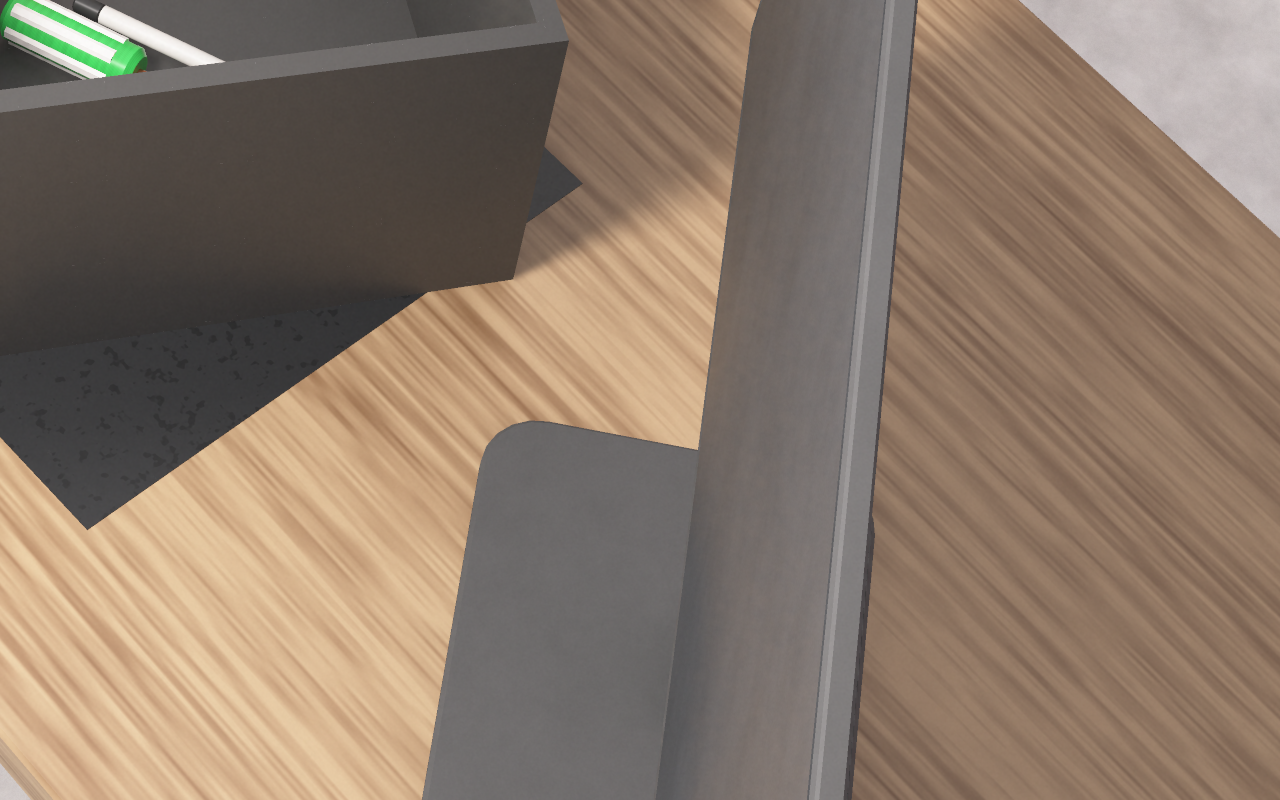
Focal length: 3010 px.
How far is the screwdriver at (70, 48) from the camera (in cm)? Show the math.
Actual span ≈ 2.4 cm
Edges: (61, 68), (85, 18)
Span in the image = √((85 − 61)² + (68 − 18)²) = 55 px
Depth = focal length × actual span ÷ span in the image = 3010 × 2.4 ÷ 55 = 131.3 cm
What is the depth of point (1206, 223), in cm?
140.6
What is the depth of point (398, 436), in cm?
127.4
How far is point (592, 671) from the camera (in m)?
1.220
